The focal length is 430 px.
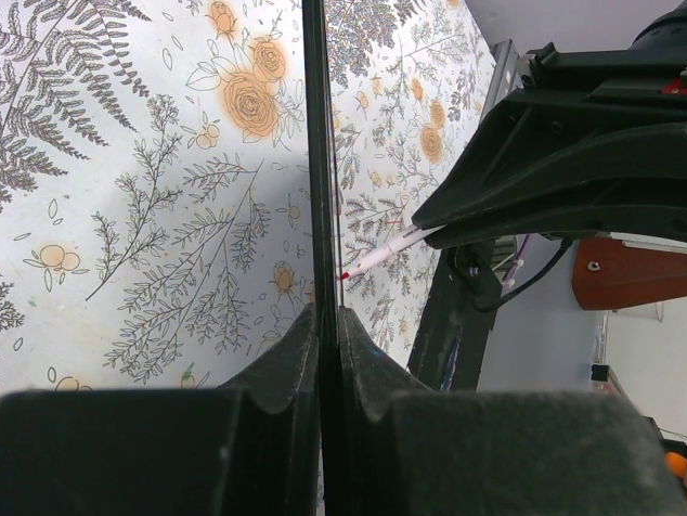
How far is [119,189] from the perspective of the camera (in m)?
0.215

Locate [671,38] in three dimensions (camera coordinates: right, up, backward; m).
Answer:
(0.138, 0.093, -0.182)

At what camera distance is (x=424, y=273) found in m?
0.405

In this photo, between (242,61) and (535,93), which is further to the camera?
(242,61)

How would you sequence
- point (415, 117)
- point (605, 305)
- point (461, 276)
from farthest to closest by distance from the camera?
point (605, 305) → point (461, 276) → point (415, 117)

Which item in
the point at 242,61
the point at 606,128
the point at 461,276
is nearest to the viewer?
the point at 606,128

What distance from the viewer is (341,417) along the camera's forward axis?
96 millimetres

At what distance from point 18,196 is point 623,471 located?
0.229 m

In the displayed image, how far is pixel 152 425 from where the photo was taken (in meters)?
0.031

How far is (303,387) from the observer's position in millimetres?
81

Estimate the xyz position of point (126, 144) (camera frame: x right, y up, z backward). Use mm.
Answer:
(-114, 59, -220)

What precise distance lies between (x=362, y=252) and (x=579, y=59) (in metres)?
0.197

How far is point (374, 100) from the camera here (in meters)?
0.377

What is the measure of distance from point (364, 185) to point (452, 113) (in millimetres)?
189

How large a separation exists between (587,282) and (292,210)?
60.6 cm

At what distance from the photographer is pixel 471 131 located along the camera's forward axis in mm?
508

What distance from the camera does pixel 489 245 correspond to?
50.4 centimetres

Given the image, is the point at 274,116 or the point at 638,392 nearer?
the point at 274,116

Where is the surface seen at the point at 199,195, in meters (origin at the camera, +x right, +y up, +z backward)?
(-0.084, 0.036, -0.247)

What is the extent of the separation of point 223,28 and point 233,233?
0.436ft

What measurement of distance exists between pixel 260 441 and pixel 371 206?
1.054 ft

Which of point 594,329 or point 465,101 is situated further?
point 594,329

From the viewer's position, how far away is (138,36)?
230 millimetres
